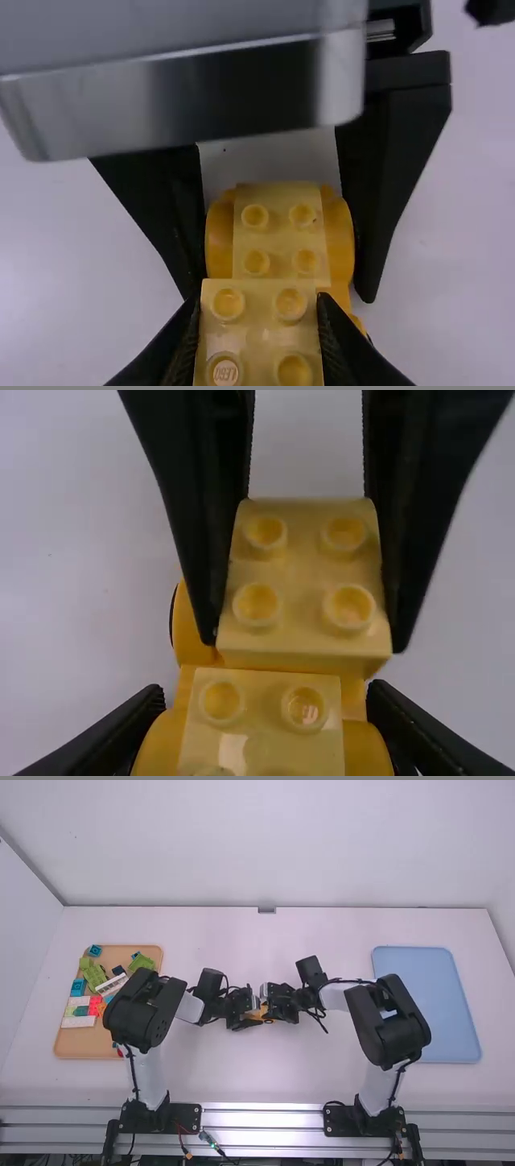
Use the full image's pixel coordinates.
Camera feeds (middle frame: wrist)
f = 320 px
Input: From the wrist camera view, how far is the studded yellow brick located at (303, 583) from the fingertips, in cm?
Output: About 4.7 cm.
